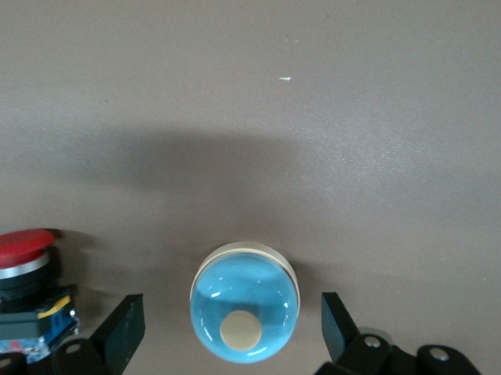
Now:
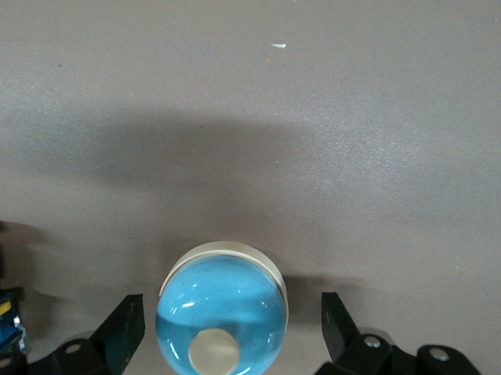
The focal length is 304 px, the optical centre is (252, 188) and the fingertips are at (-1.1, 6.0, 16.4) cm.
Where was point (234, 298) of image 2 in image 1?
[254, 287]
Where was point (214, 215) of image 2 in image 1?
[235, 219]
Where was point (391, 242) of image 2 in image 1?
[385, 238]
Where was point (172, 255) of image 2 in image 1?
[201, 254]
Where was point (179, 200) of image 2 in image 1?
[205, 207]
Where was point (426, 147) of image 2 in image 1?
[411, 157]
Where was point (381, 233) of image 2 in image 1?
[376, 231]
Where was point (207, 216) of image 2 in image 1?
[228, 220]
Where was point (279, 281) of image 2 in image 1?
[291, 274]
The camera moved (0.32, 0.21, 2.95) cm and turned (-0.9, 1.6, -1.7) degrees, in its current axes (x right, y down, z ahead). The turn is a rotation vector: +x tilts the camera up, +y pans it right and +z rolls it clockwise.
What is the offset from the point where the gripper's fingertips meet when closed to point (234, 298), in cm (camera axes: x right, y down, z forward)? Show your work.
In image 1: (254, 287)
Lens distortion: small
With the camera's turn undone = (254, 287) rotated by (0.9, -1.6, 1.7) degrees = (243, 282)
Disparity in y = 282 - 298 = -16 px
Pixels from centre = 282 - 188 = 94 px
Depth = (focal length * move down - pixels from centre * move ahead) / disparity = (304 * 0.21 - 94 * 2.95) / (-16) = (63.84 - 277.3) / (-16) = -213.46 / (-16) = 13.3 cm
Right of the camera = (x - centre x) * depth / focal length = (234 - 252) * 13.3 / 304 = -0.8 cm
Down from the camera = (y - centre y) * depth / focal length = (298 - 188) * 13.3 / 304 = 4.8 cm
From the fingertips = (right, down, depth) - fingertips = (-0.8, 4.8, 13.3) - (-1.1, 6.0, 16.4) = (0.3, -1.2, -3.1) cm
Is that point where the fingertips would close? maybe
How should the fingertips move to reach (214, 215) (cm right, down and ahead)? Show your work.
In image 1: (235, 219)
Lens distortion: small
With the camera's turn undone = (235, 219) rotated by (0.9, -1.6, 1.7) degrees = (226, 214)
Disparity in x = 226 - 214 = 12 px
Pixels from centre = 226 - 252 = -26 px
Depth = (focal length * move right - pixels from centre * move ahead) / disparity = (304 * 0.32 - (-26) * 2.95) / 12 = (97.28 - (-76.7)) / 12 = 173.98 / 12 = 14.5 cm
Right of the camera = (x - centre x) * depth / focal length = (214 - 252) * 14.5 / 304 = -1.8 cm
Down from the camera = (y - centre y) * depth / focal length = (215 - 188) * 14.5 / 304 = 1.3 cm
From the fingertips = (right, down, depth) - fingertips = (-1.8, 1.3, 14.5) - (-1.1, 6.0, 16.4) = (-0.7, -4.7, -1.9) cm
Is that point where the fingertips would close? no
